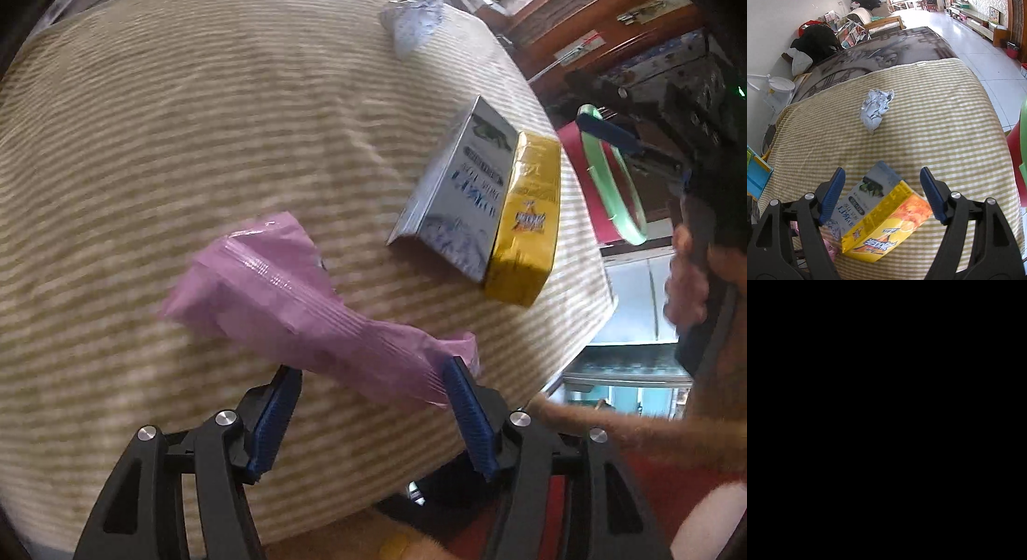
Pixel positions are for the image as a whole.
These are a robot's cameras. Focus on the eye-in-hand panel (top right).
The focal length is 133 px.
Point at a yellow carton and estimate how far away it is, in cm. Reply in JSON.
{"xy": [884, 222], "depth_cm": 12.7}
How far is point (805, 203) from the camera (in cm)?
6.4
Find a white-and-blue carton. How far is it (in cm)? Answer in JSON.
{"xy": [862, 194], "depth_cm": 17.8}
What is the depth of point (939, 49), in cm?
33.3
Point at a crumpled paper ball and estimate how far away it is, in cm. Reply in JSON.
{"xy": [876, 108], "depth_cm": 23.7}
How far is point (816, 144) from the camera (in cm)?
31.0
